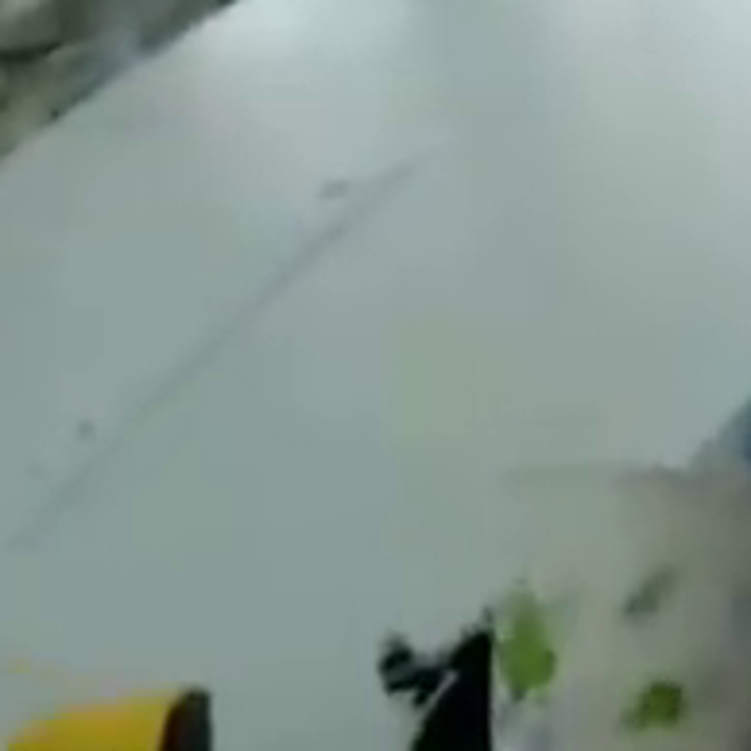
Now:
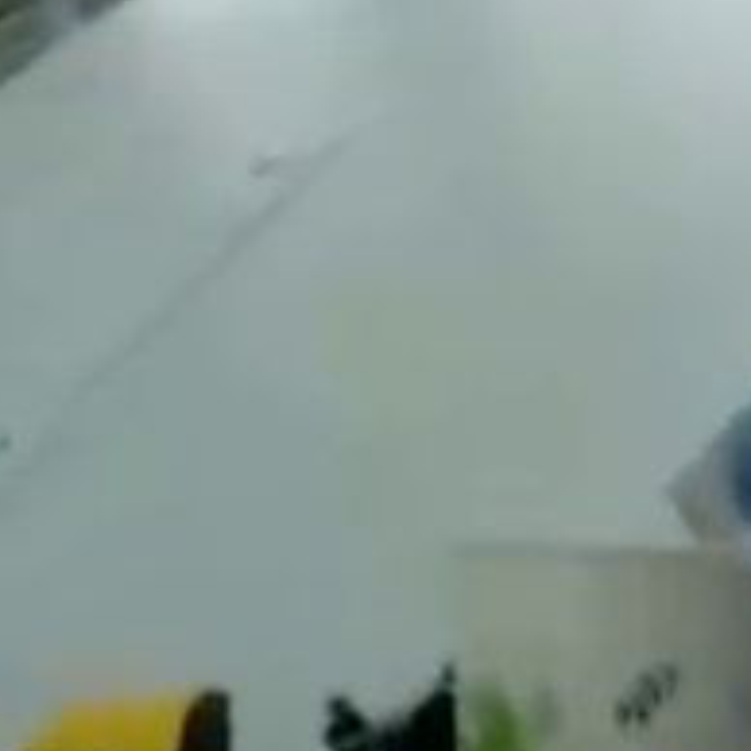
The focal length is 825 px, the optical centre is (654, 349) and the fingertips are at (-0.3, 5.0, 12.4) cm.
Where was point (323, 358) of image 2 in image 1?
[383, 359]
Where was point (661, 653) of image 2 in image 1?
[672, 558]
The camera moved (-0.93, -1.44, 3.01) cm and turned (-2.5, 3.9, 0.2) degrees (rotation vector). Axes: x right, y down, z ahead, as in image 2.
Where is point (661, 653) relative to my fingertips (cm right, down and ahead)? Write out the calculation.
In image 1: (672, 558)
Lens distortion: small
Without the rotation = (672, 558) rotated by (2.5, -3.9, -0.2) degrees = (617, 520)
Parallax in y = 520 - 653 = -133 px
Pixels from centre = 520 - 349 = 171 px
Depth = (focal length * move down - pixels from centre * move ahead) / parallax = (825 * (-1.44) - 171 * 3.01) / (-133) = (-1188 - 514.71) / (-133) = -1702.71 / (-133) = 12.8 cm
Right of the camera ~ 0.1 cm
Down from the camera ~ 5.0 cm
From the fingertips = (right, down, depth) - fingertips = (0.1, 5.0, 12.8) - (-0.3, 5.0, 12.4) = (0.4, 0.0, 0.4) cm
Between the fingers? yes
